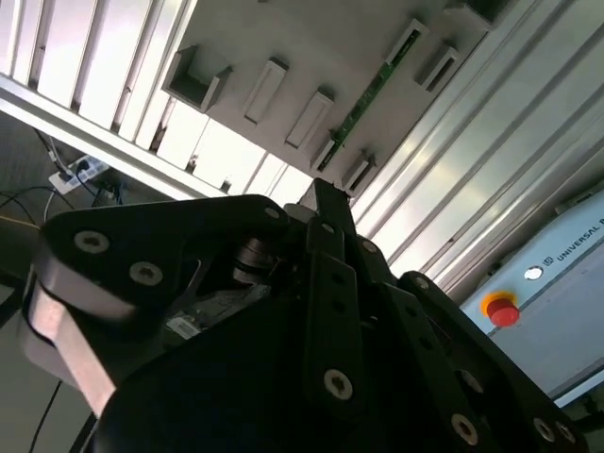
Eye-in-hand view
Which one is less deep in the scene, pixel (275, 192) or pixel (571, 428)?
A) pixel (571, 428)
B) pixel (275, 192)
A
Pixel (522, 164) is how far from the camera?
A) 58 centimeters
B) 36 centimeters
B
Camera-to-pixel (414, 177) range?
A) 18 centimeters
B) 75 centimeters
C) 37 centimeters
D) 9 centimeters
C
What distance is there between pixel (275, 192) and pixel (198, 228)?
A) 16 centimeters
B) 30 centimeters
B
